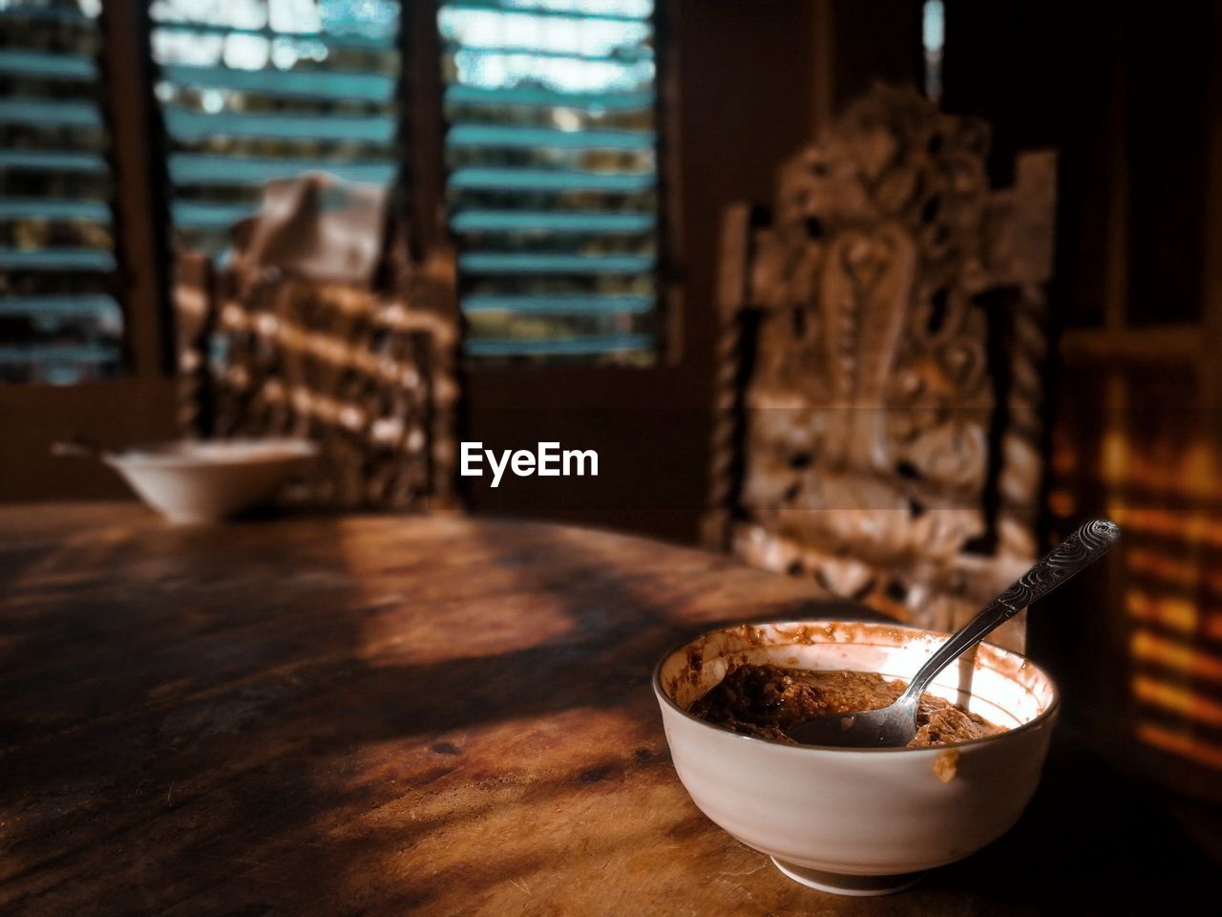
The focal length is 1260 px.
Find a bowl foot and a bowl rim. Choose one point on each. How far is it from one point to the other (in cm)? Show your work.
Bowl foot: pixel (848, 881), depth ≈ 40.6 cm
Bowl rim: pixel (852, 750), depth ≈ 37.0 cm
Difference across the image ≈ 5.1 cm
Depth difference = 40.6 - 37.0 = 3.6 cm
Total distance = √(difference across the image² + depth difference²) = √(5.1² + 3.6²) = 6.2 cm
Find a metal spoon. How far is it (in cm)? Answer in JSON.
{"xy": [967, 637], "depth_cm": 45.3}
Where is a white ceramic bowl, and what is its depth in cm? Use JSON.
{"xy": [859, 786], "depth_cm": 37.1}
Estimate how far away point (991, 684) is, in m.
0.451
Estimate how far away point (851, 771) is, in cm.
37.1
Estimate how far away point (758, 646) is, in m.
0.491
